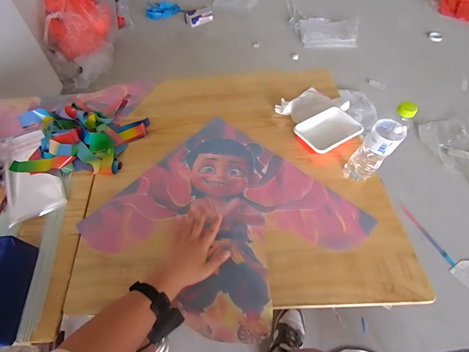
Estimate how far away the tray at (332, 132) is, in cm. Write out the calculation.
Endpoints: (293, 130), (363, 128)
Physical size ≈ 21.1 cm
Size in the image = sqrt((363 - 293)^2 + (130 - 128)^2) = 70 px
Focal length ≈ 260 px
Distance = focal length * physical size / size in the image = 260 * 21.1 / 70 = 78.4 cm
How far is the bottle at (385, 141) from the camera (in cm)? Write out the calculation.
Endpoints: (414, 103), (348, 178)
Physical size ≈ 24.3 cm
Size in the image = sqrt((414 - 348)^2 + (178 - 103)^2) = 100 px
Distance = focal length * physical size / size in the image = 260 * 24.3 / 100 = 63.2 cm
